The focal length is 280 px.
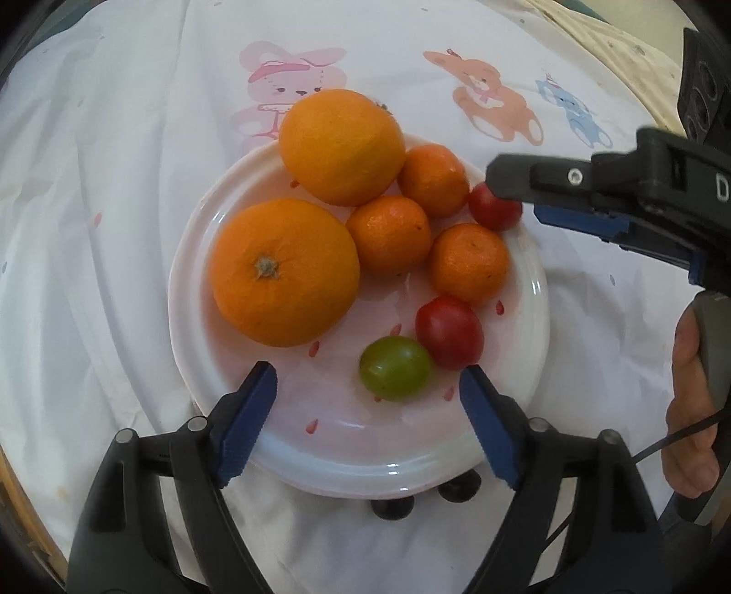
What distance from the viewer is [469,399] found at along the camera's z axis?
0.099 meters

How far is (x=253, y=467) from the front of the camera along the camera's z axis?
0.107 metres

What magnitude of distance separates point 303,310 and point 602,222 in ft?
0.515

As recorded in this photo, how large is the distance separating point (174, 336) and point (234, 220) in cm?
5.7

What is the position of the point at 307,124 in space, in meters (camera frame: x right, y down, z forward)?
(-0.025, -0.070, 0.099)

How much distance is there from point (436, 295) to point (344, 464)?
0.318ft

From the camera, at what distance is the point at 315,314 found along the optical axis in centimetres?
10.2

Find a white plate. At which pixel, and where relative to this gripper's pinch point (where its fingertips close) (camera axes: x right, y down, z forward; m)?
(285,426), offset (-0.036, 0.025, -0.018)

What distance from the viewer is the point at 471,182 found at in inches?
6.09

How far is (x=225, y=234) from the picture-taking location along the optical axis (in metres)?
0.097

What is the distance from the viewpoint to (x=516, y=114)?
7.76 inches

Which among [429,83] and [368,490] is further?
[429,83]

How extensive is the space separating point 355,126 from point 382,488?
0.497 ft

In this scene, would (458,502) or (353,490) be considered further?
(458,502)

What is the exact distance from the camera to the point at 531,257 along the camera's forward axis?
14.5cm

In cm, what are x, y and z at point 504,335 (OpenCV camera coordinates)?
(7.8, 2.4, 14.5)

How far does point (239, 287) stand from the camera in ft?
0.296
